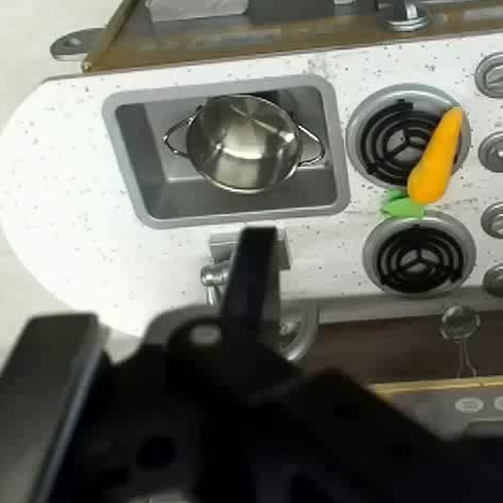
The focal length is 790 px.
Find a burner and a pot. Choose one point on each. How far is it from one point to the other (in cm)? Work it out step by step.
Burner: pixel (390, 142), depth ≈ 85.8 cm
Pot: pixel (243, 144), depth ≈ 89.3 cm
Difference in the image plane ≈ 16.5 cm
Depth difference = 89.3 - 85.8 = 3.5 cm
Total distance = sqrt(difference in the image plane^2 + depth difference^2) = sqrt(16.5^2 + 3.5^2) = 16.9 cm
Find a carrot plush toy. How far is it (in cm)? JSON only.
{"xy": [434, 156], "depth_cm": 85.1}
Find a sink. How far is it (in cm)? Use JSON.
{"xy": [171, 195], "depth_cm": 94.3}
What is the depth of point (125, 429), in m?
0.108
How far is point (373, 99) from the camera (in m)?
0.832
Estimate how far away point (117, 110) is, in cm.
85.1
